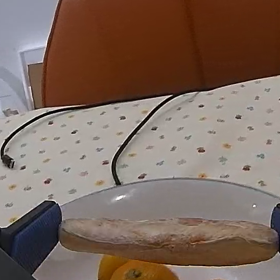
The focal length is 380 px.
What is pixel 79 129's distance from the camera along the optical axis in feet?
1.35

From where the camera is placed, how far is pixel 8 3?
154.3cm

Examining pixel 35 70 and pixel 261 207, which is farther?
pixel 35 70

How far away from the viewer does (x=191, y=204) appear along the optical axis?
231 mm

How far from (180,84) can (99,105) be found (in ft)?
0.54

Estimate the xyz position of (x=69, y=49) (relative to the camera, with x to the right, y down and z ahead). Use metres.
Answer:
(-0.096, -0.120, 0.497)

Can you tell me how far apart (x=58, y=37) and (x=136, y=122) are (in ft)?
0.60

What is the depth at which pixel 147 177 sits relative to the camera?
1.030 ft

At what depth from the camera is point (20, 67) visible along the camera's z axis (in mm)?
1681

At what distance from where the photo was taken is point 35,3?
1.54 meters

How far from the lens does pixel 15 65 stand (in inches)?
66.21

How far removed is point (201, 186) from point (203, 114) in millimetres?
158

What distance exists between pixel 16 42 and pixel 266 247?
1.70m

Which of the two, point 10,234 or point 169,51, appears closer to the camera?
point 10,234

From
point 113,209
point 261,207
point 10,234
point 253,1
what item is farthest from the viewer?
point 253,1

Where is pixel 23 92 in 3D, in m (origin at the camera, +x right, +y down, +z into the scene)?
(-0.544, -0.213, 1.708)

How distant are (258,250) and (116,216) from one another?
133mm

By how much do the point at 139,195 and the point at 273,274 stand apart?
9.7cm

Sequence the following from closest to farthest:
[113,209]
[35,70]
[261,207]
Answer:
[261,207] < [113,209] < [35,70]

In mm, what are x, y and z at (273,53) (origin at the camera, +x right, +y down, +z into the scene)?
(204, -132, 548)

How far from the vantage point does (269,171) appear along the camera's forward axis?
0.950 feet

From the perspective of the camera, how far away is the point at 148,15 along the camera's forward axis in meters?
0.54

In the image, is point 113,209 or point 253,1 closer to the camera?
point 113,209
